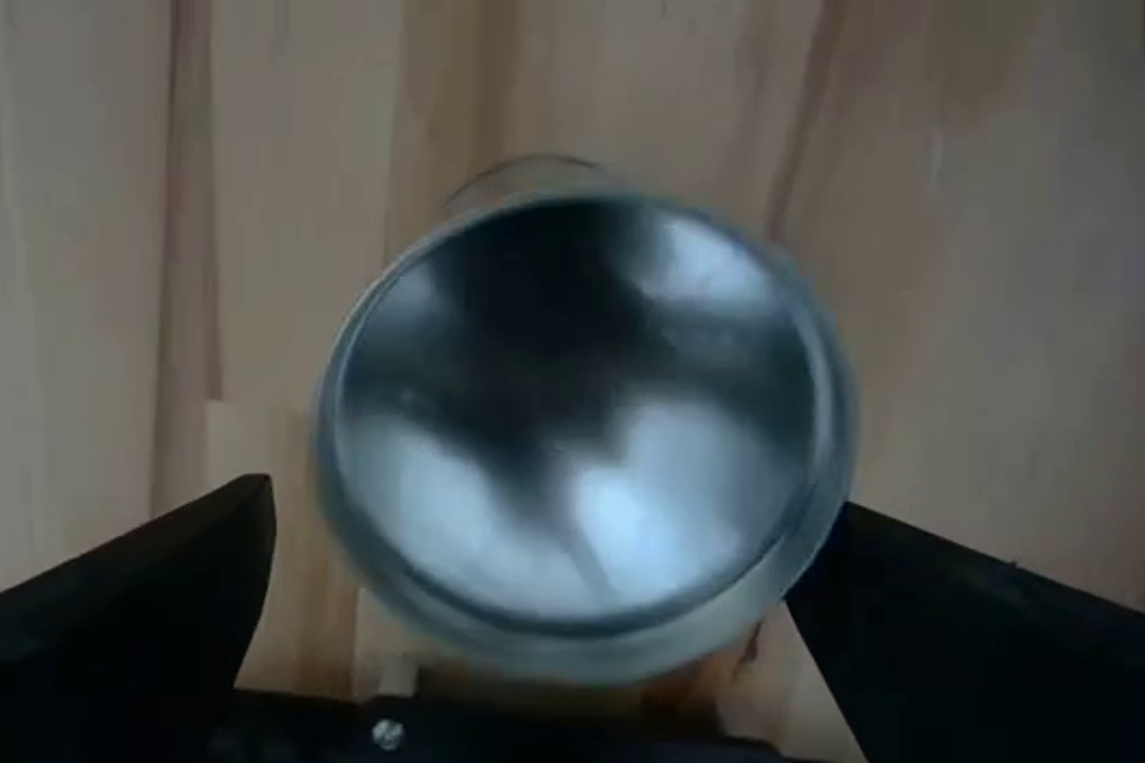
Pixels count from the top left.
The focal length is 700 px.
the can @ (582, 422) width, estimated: 2.4 inches
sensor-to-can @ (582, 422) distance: 3.3 inches
